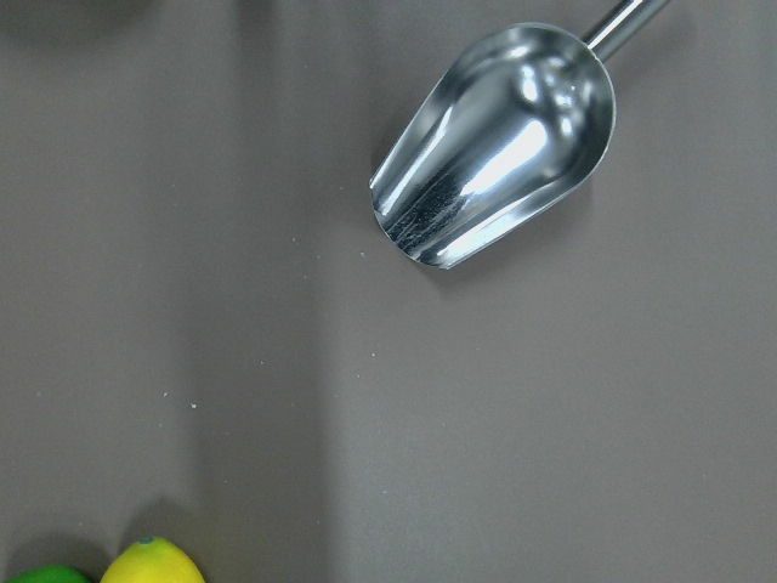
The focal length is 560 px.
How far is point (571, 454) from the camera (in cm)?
34.9
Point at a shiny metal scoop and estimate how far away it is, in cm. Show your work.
Position in the image: (511, 130)
Edge pixels: (455, 63), (592, 170)
Span in the image = √((592 - 455)² + (170 - 63)²) = 174 px
Actual span ≈ 9.7 cm
Distance = focal length × actual span / span in the image = 560 × 9.7 / 174 = 31.2 cm
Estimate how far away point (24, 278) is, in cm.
35.5
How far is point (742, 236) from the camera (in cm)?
34.2
